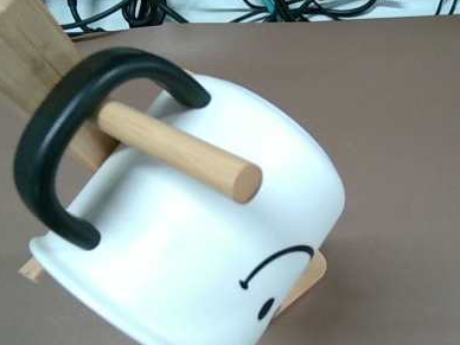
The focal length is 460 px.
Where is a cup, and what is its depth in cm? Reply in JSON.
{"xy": [189, 268], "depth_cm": 14.7}
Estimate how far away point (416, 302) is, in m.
0.415
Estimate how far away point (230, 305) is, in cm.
15.8
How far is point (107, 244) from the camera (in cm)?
14.4
